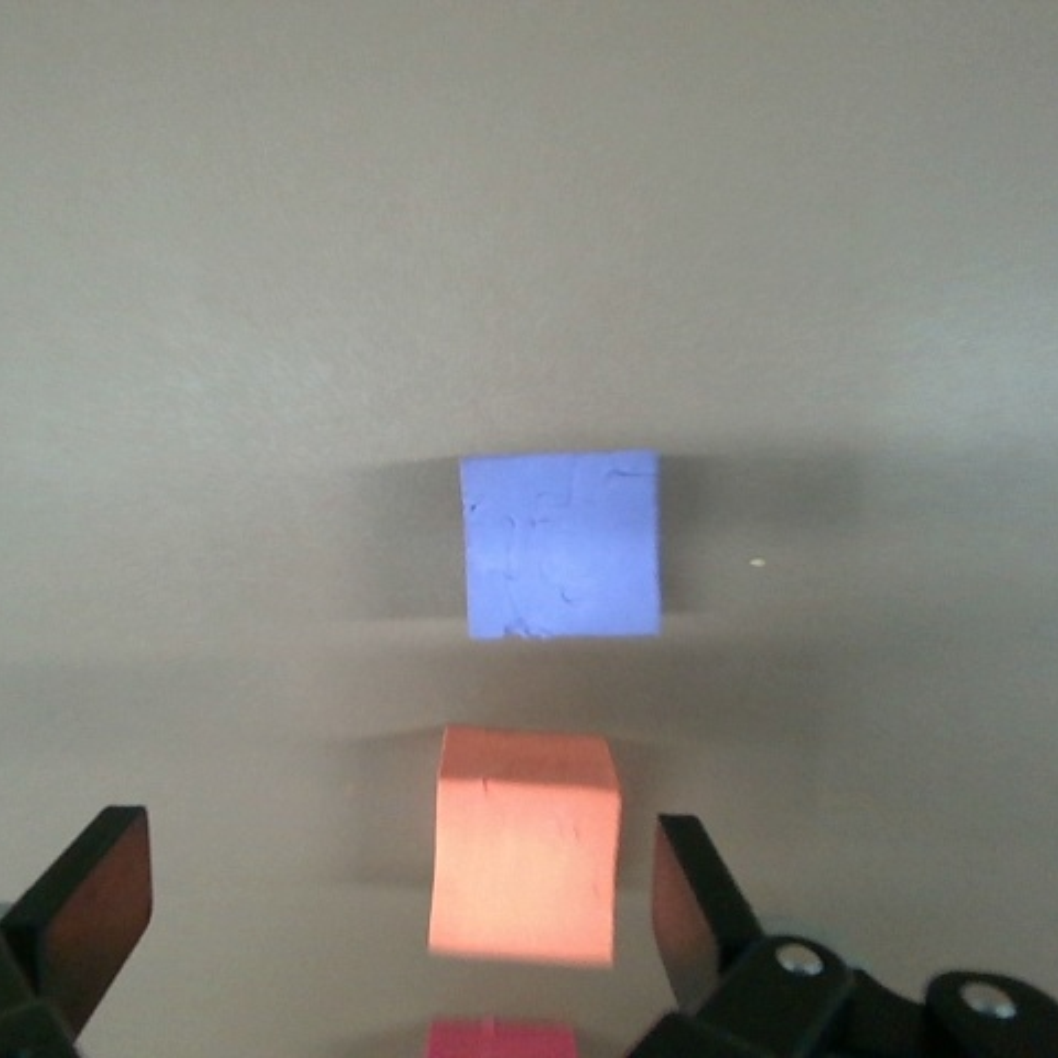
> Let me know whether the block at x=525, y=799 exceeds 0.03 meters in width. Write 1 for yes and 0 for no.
1
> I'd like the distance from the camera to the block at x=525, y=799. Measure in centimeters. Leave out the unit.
28.5
